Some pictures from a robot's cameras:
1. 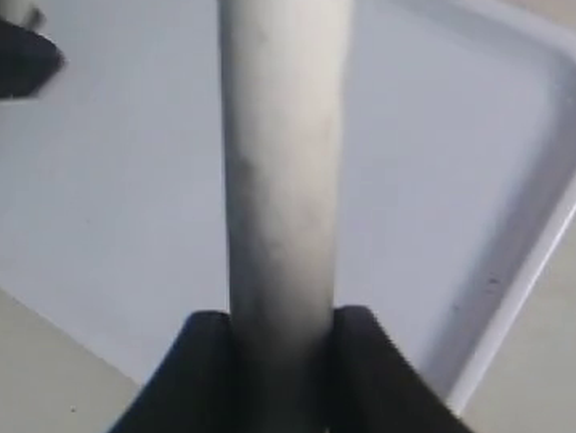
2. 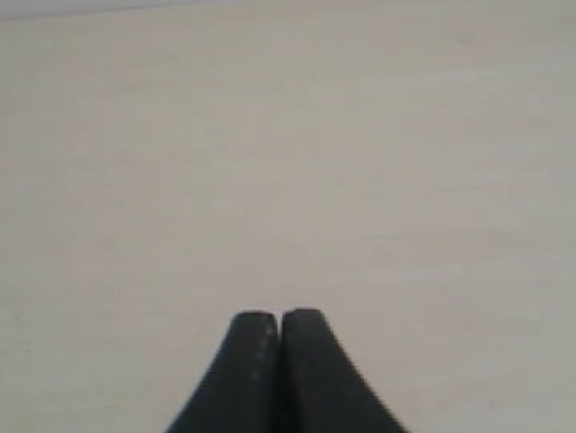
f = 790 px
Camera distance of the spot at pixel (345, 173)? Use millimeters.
Around 468 millimeters.
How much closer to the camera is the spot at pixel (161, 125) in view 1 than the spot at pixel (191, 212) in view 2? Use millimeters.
124 millimeters.
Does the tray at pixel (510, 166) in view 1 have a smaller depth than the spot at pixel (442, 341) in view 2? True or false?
True.
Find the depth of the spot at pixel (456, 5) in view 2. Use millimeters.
Around 650 millimeters.
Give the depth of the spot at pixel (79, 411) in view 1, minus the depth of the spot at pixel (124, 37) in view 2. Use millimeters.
-277 millimeters.
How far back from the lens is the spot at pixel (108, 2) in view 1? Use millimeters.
Around 320 millimeters.
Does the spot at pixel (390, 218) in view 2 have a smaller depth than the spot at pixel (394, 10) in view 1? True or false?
False.
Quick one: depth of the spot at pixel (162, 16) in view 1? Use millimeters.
Around 313 millimeters.
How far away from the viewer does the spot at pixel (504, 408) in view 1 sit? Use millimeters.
Around 293 millimeters.
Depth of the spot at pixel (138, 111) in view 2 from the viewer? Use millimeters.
Around 536 millimeters.
